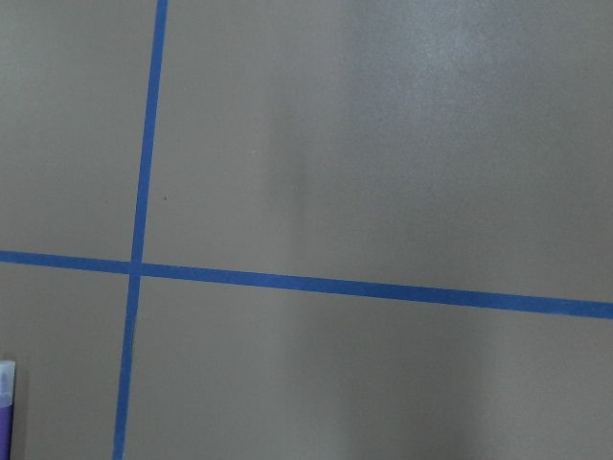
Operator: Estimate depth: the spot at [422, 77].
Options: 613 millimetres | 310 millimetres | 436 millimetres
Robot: 310 millimetres
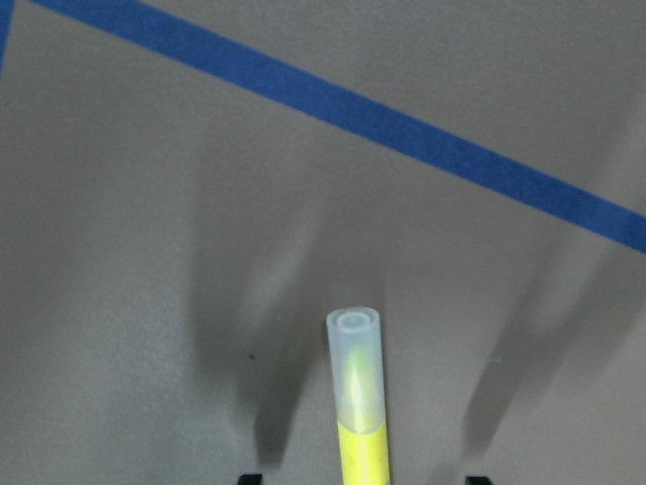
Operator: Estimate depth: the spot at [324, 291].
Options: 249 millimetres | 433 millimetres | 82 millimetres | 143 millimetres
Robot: 143 millimetres
